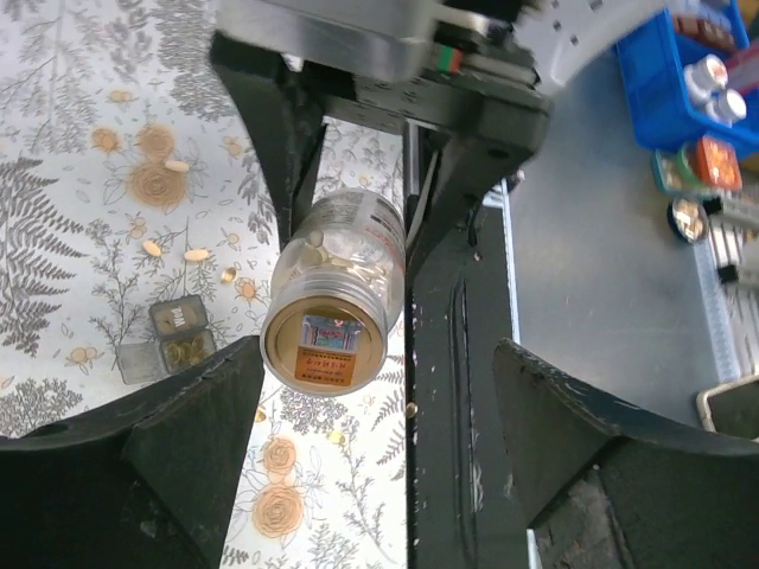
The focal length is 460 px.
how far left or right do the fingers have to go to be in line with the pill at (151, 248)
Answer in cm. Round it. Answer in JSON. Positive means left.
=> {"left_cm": 19}
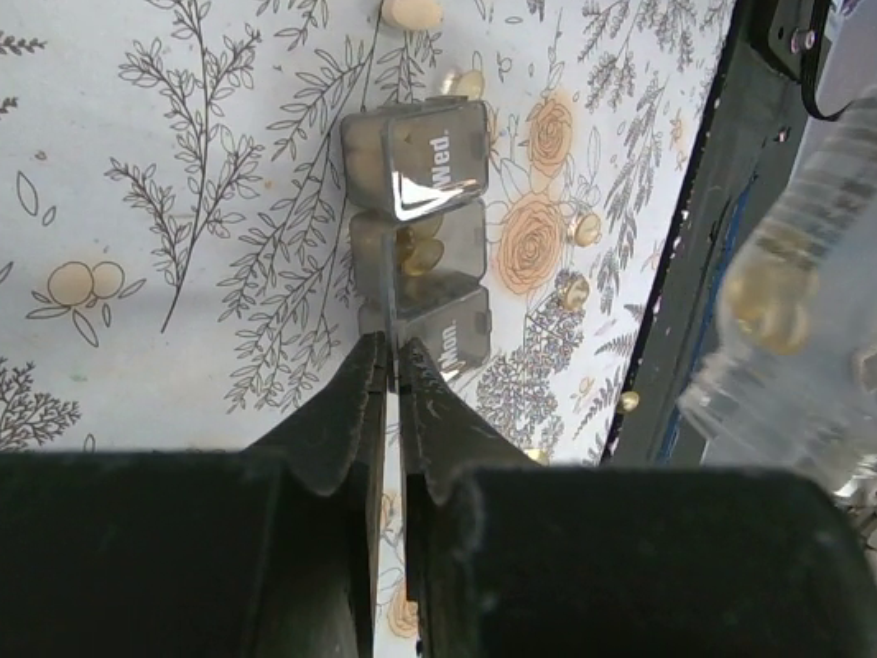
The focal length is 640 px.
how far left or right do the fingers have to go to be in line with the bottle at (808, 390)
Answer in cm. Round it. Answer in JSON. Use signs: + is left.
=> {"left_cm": -8}
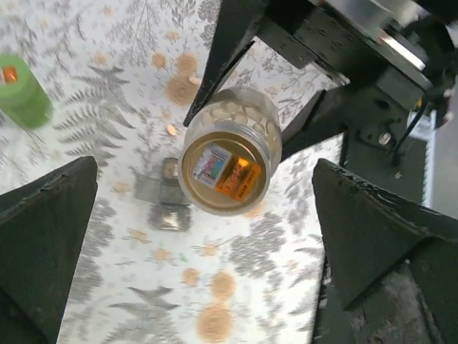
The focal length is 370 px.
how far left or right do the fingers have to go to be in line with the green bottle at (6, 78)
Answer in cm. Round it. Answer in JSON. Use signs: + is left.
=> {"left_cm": 20}
